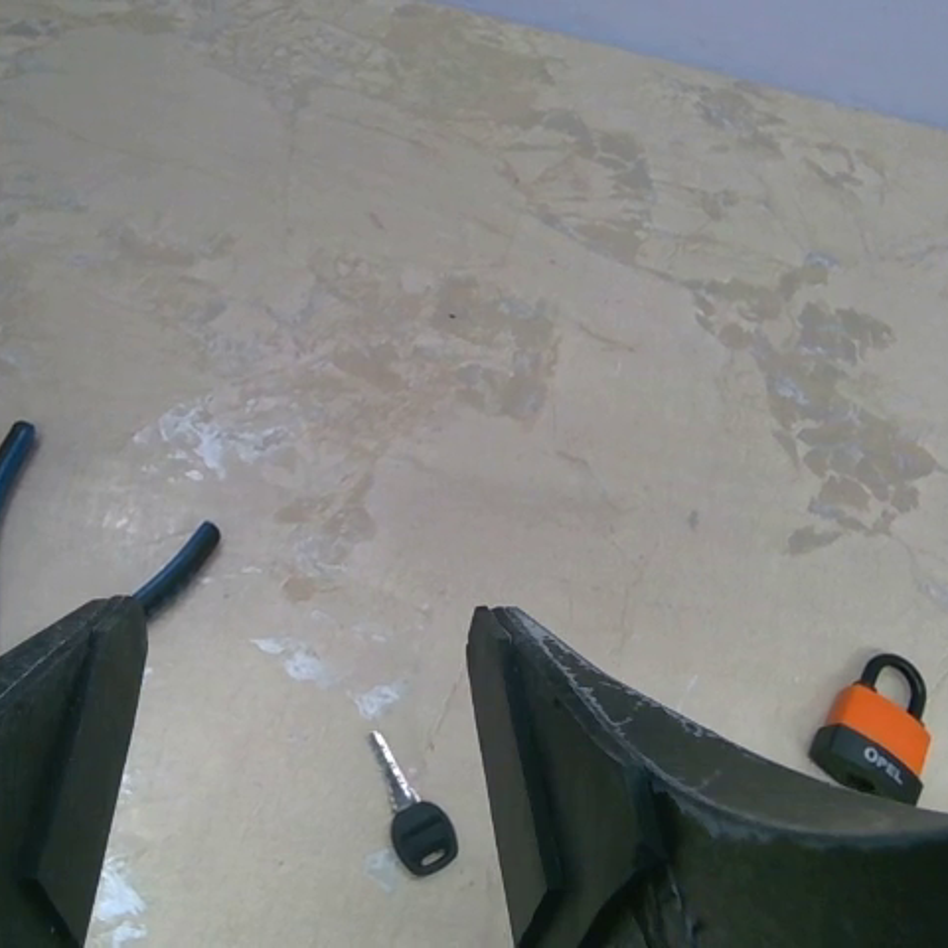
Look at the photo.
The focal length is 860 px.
If the small key @ column 421, row 828 started tipping sideways toward the orange padlock, which side of the small key @ column 421, row 828, right or left as the camera sees it, would need a brace?
[A] left
[B] right
[B]
After turning this image 90 degrees to the left, is the orange padlock in the bottom or top half?
[A] top
[B] bottom
[A]
